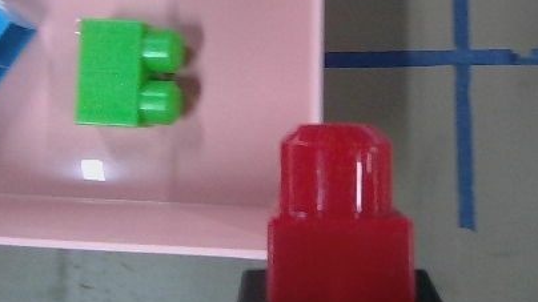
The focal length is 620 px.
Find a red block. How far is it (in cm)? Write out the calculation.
Location: (341, 245)
Edge pixels: (269, 264), (412, 264)
Size in the image = 412 − 269 = 143 px
Physical size ≈ 3.1 cm
Distance from the camera = focal length × physical size / size in the image = 620 × 3.1 / 143 = 13.4 cm
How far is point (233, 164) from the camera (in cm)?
38.9
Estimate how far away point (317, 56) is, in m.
0.29
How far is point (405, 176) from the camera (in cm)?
38.1
